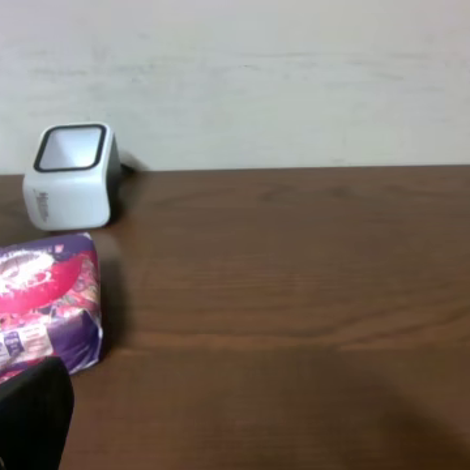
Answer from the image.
In the photo, the pink packet at pixel (0,308) is found to the left of the gripper.
The along-axis distance from the fingertips to the pink packet at pixel (0,308) works out to 15.8 centimetres.
